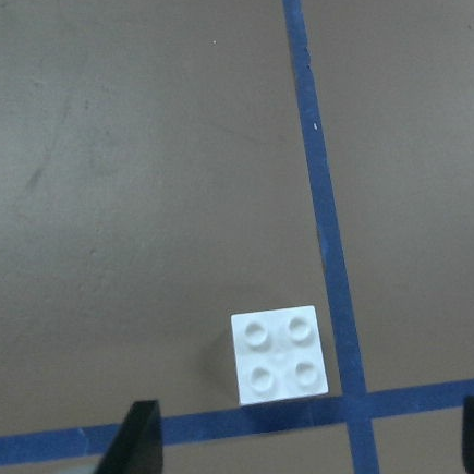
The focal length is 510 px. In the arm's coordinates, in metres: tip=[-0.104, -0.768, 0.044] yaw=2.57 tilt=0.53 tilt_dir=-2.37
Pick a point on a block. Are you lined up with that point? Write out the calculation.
Block: at (280, 363)
Where the gripper would land: (290, 418)
Error right in the picture ≈ -0.006 m
Error up in the picture ≈ 0.017 m
Picture right, in the arm's axes = (cos(yaw), sin(yaw)) = (cos(2.57), sin(2.57)) = (-0.841, 0.541)
Picture up, in the arm's axes = (-sin(yaw), cos(yaw)) = (-0.541, -0.841)
Move = error right * picture right + error up * picture up = -0.006 * (-0.841, 0.541) + 0.017 * (-0.541, -0.841) = (-0.004, -0.018) m
Target = tip + move = (-0.104, -0.768) + (-0.004, -0.018) = (-0.108, -0.786) m
Distance to move = sqrt((-0.004)^2 + (-0.018)^2) = 0.018 m
Lined up (within 0.02 m)? 0.018 < 0.02, so yes
